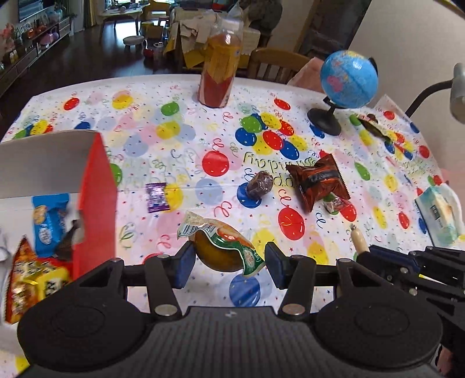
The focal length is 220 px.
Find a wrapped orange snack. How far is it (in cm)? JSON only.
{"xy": [221, 247], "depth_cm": 13.4}
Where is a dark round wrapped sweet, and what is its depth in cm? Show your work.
Location: (259, 183)
Endpoints: (249, 197), (270, 174)
Span in pixels = √((270 − 249)² + (197 − 174)²) = 31 px
True span ≈ 4.5 cm
Depth = focal length × true span ÷ span in pixels = 220 × 4.5 ÷ 31 = 31.9 cm
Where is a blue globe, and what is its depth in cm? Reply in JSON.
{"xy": [349, 78], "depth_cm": 34.0}
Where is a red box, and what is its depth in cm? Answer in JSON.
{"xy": [96, 201], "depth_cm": 17.9}
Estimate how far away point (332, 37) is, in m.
2.872
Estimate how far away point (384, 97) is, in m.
0.558
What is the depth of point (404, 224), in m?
0.364
